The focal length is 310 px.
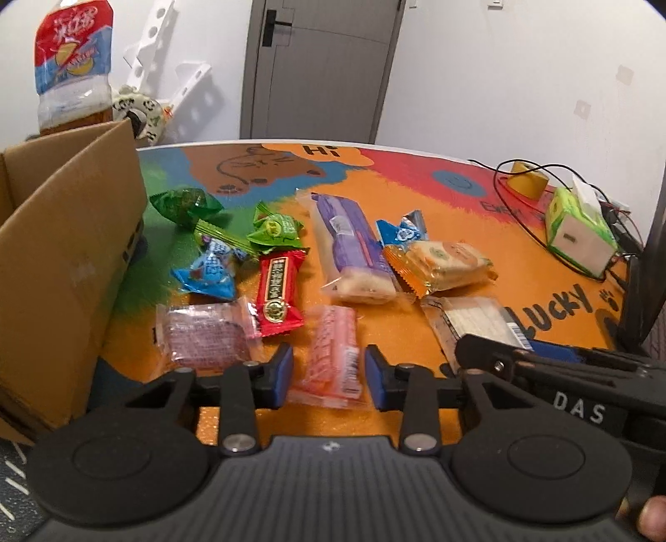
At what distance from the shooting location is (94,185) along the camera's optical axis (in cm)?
12.6

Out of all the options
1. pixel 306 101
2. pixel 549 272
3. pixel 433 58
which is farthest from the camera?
pixel 306 101

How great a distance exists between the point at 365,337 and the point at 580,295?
0.899ft

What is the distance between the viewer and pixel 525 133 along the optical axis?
81.2 cm

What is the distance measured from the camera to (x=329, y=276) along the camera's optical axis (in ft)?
0.664

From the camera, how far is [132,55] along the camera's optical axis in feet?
3.331

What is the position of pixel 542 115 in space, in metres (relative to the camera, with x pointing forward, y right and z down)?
(0.722, 0.686, -0.525)

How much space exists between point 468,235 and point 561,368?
0.791ft

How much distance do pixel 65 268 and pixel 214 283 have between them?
0.091m

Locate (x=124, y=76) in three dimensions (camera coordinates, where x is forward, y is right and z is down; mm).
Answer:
(1120, -1106, -1086)

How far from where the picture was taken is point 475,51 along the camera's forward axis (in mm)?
914

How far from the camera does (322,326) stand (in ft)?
0.526

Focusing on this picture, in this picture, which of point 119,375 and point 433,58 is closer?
point 119,375

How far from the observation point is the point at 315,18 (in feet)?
4.120

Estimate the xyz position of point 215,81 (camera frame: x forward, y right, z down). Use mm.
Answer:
(1371, -629, -1083)

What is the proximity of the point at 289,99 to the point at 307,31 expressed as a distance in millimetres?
433

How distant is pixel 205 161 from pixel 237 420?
36.4 cm

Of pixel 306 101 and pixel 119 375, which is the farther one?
pixel 306 101

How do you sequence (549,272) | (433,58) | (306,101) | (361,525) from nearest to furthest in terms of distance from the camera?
(361,525) < (549,272) < (433,58) < (306,101)

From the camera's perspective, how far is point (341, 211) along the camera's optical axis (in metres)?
0.234

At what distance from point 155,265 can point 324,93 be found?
5.768 feet

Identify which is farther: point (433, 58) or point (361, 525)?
point (433, 58)

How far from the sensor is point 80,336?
0.112m
